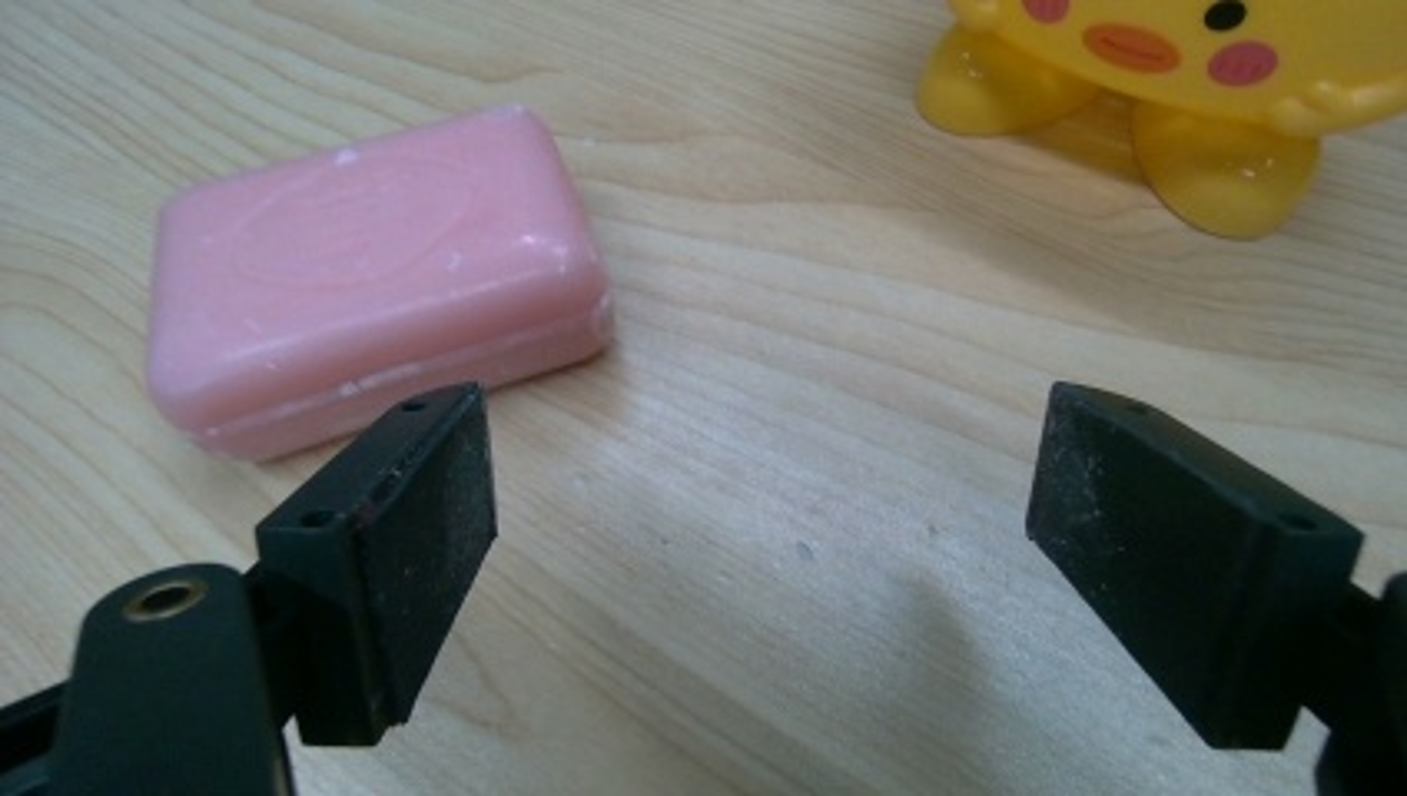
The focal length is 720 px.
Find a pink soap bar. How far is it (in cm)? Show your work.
Position in the image: (379, 270)
Edge pixels: (150, 348), (581, 213)
Apparent span = √((581 − 150)² + (348 − 213)²) = 452 px
True span ≈ 7.4 cm
Depth = focal length × true span ÷ apparent span = 720 × 7.4 ÷ 452 = 11.8 cm
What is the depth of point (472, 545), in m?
0.091
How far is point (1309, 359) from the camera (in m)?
0.140
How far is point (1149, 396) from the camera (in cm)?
13.6
